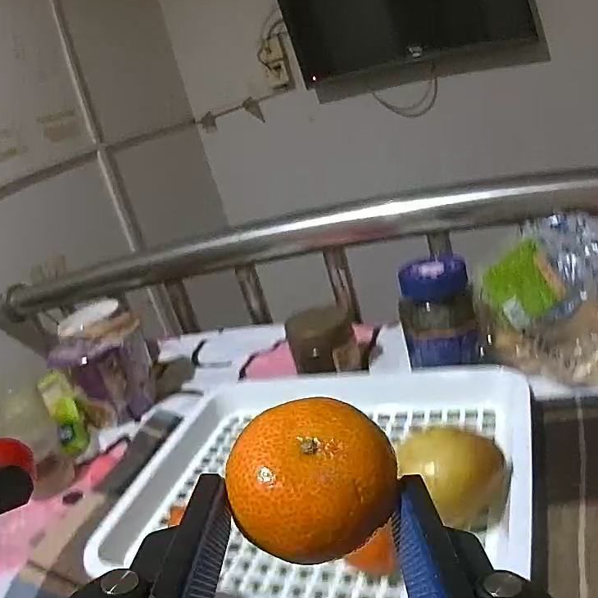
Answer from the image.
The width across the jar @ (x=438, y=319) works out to 6.8 centimetres.
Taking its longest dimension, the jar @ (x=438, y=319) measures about 9.8 centimetres.
